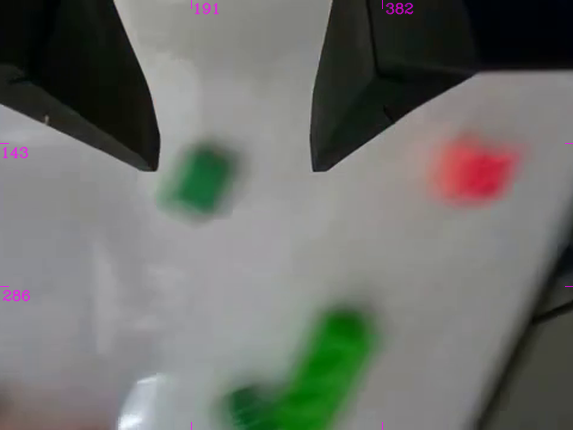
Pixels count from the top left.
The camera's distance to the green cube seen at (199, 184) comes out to 0.205 meters.
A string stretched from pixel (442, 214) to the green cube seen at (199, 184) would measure 0.163 meters.
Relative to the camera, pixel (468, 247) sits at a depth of 0.277 meters.
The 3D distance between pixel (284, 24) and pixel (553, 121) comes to 0.178 meters.
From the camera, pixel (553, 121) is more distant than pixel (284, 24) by 0.038 meters.
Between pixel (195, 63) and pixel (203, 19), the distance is 0.023 meters.
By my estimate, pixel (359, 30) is 0.067 meters from the camera.
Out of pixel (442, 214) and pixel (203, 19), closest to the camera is pixel (203, 19).
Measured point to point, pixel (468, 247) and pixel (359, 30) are 0.246 meters apart.
